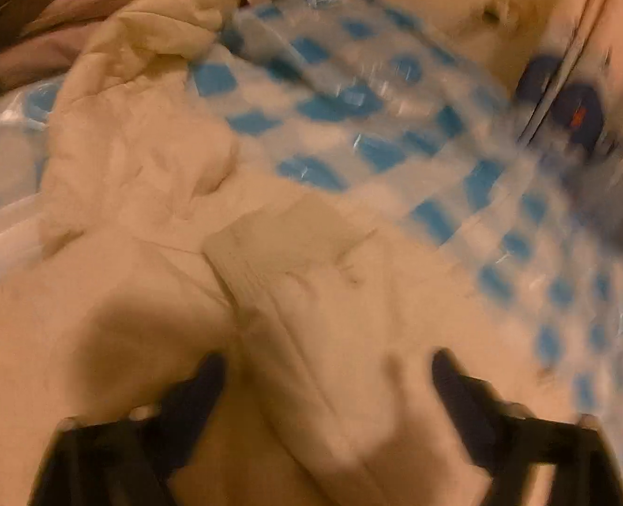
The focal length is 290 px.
The point at column 426, row 141 or the point at column 169, row 458: which one is nearer the camera? The point at column 169, row 458 is in front.
The point at column 280, row 211 or the point at column 320, row 481: which one is nearer the camera? The point at column 320, row 481 is in front.
The point at column 233, row 339 or the point at column 509, row 368: which one is nearer the camera? The point at column 233, row 339 is in front.
Camera distance of the point at column 102, row 203? Roughly is fine. About 0.12 m from the camera.
How long would a straight line from the point at column 102, row 203 to the point at column 280, row 211 be? Roughly is fine. Best guess: 0.11 m.
